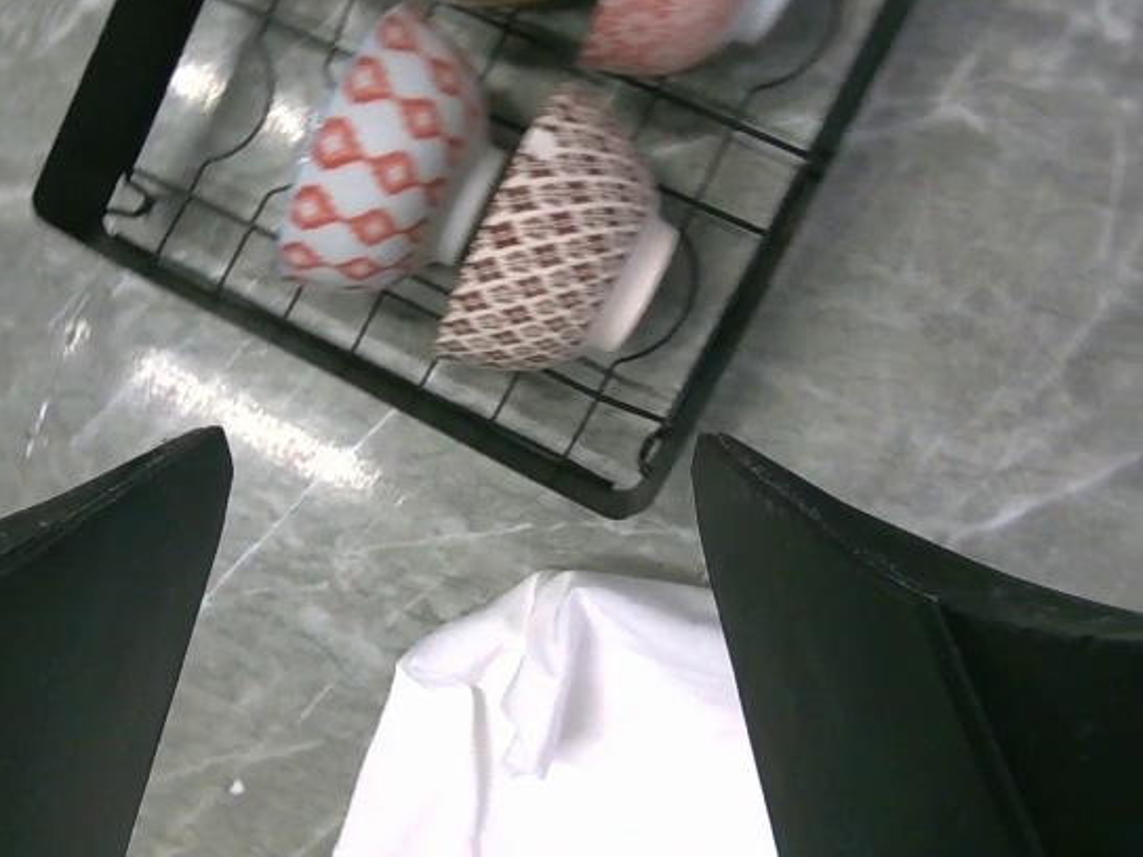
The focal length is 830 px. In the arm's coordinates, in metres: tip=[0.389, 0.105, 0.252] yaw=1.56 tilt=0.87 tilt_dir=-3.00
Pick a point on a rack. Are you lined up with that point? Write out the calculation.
Rack: pixel (112, 194)
Where the gripper would land if lowered straight down: (568, 382)
Offset right in the picture ≈ -0.230 m
Offset up in the picture ≈ 0.092 m
Picture right, in the arm's axes = (cos(yaw), sin(yaw)) = (cos(1.56), sin(1.56)) = (0.011, 1.000)
Picture up, in the arm's axes = (-sin(yaw), cos(yaw)) = (-1.000, 0.011)
Move = offset right × picture right + offset up × picture up = -0.230 × (0.011, 1.000) + 0.092 × (-1.000, 0.011) = (-0.095, -0.229) m
Goal = tip + move = (0.389, 0.105) + (-0.095, -0.229) = (0.294, -0.124) m
Length of the move = √((-0.095)² + (-0.229)²) = 0.248 m
Lined up (within 0.02 m)? 0.248 ≥ 0.02, so no
